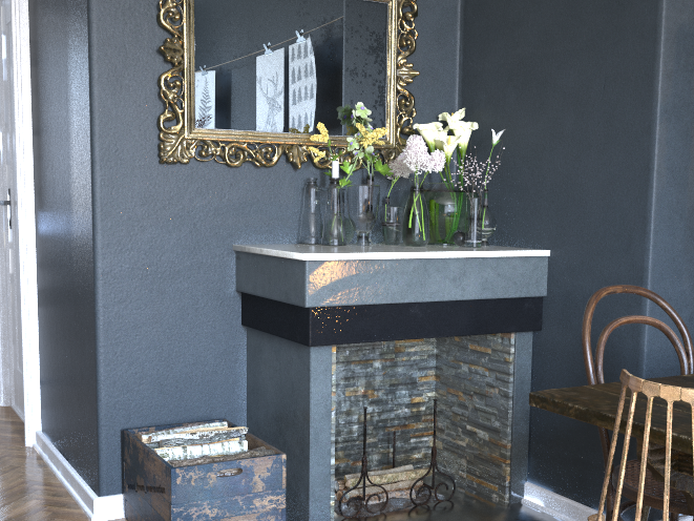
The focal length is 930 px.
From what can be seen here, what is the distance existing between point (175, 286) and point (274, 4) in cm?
109

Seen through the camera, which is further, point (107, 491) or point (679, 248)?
point (107, 491)

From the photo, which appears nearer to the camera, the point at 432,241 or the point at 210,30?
the point at 210,30

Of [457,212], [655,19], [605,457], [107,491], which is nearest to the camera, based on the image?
[605,457]

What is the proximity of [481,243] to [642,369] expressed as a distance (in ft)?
2.61

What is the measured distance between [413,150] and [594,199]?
2.15 ft

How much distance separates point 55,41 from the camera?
12.1ft

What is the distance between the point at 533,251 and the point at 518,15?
91cm

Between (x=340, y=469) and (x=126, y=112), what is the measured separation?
5.21 ft

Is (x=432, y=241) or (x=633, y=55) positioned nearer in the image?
(x=633, y=55)

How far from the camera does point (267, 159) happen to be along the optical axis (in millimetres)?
3519

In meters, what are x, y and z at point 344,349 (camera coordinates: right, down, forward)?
(-0.01, 0.35, 3.67)

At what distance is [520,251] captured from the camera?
131 inches

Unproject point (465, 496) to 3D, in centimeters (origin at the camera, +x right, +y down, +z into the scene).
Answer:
(46, 92, 356)

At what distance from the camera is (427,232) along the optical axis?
138 inches

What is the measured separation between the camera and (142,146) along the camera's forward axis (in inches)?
130

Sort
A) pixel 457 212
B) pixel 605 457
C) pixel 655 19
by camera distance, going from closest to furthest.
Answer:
pixel 605 457, pixel 655 19, pixel 457 212

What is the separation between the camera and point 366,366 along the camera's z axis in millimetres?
3727

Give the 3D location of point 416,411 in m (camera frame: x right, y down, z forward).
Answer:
(0.29, 0.63, 3.85)

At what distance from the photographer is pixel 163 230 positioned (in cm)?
335

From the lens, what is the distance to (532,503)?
11.3 ft

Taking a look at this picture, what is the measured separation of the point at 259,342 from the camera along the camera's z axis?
3408 millimetres

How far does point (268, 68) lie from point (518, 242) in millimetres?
1138
